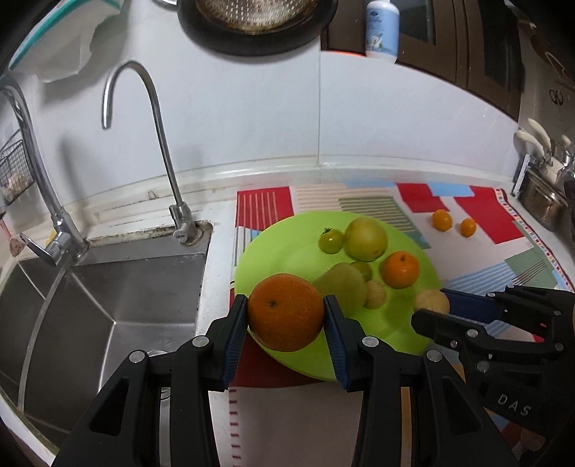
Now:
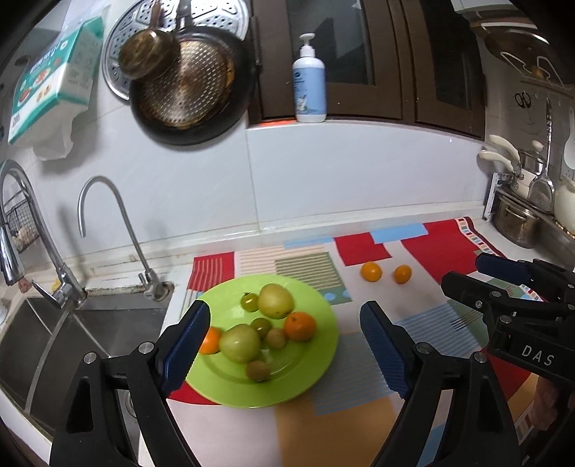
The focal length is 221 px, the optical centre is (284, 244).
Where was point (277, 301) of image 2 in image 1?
[374, 237]
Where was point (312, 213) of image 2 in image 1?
[375, 154]
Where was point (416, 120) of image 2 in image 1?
[467, 87]
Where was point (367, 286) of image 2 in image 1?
[439, 235]
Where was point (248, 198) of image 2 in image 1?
[311, 126]
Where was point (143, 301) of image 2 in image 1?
[167, 247]
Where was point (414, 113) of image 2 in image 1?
[466, 80]
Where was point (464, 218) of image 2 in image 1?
[500, 189]
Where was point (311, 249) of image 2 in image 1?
[374, 191]
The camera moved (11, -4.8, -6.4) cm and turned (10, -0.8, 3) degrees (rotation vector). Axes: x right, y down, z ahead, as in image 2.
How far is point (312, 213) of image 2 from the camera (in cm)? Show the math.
Same point in image 1: (375, 154)
Lens distortion: too large to triangulate
Depth by eye ≈ 45.3 cm
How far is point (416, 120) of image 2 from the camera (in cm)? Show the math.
Same point in image 1: (467, 87)
Lens distortion: too large to triangulate
Depth by eye ≈ 42.6 cm
